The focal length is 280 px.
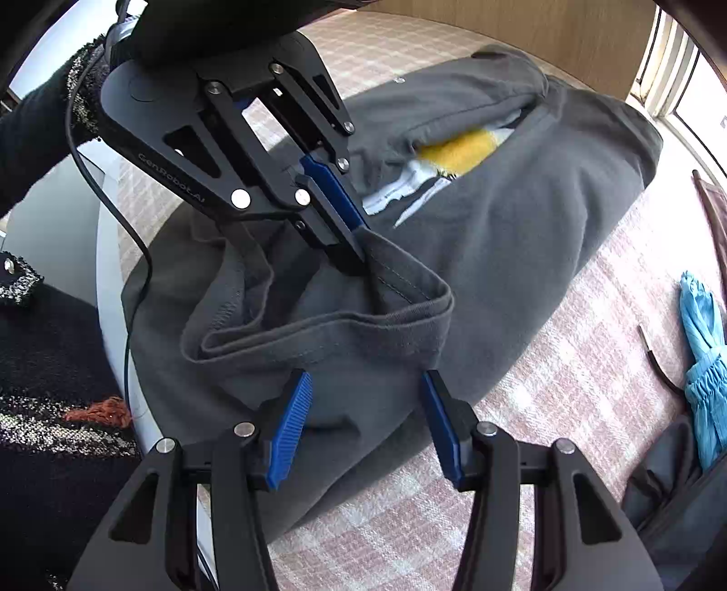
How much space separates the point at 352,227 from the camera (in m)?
0.126

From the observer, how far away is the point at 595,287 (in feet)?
0.465

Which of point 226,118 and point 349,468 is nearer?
point 226,118

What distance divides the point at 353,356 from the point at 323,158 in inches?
3.57

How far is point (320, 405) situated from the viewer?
0.398 feet

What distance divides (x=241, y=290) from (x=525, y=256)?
151 mm

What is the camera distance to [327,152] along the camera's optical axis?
115 millimetres

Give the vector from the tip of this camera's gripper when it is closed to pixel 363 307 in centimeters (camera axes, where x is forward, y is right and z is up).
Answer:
(0.6, -0.2, 3.5)

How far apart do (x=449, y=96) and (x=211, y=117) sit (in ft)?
0.602

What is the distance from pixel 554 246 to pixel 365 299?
0.357ft

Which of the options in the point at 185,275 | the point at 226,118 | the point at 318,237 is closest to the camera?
the point at 226,118

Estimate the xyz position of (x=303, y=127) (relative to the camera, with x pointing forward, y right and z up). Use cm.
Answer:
(10.9, -2.8, 8.1)

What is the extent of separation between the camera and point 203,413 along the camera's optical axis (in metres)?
0.137

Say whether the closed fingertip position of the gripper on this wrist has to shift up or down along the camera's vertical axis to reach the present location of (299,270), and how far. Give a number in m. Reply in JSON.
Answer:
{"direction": "up", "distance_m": 0.055}

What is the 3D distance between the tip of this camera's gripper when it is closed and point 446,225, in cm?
9.0

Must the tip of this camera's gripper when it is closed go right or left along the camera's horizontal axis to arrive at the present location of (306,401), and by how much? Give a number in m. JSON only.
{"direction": "left", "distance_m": 0.025}

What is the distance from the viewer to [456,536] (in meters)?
0.115

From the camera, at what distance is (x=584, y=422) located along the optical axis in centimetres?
12.1

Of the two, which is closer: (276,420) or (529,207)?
(276,420)

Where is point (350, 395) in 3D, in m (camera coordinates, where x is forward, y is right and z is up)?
(0.122, -0.007, -0.041)

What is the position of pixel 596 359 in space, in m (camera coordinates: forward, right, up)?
(0.130, 0.147, -0.035)

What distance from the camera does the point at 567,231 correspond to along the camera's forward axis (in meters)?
0.126

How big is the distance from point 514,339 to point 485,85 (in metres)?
0.213

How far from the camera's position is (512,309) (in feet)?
0.411

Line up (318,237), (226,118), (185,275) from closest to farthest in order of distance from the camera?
(226,118)
(318,237)
(185,275)

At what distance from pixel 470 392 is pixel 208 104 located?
16.5 cm
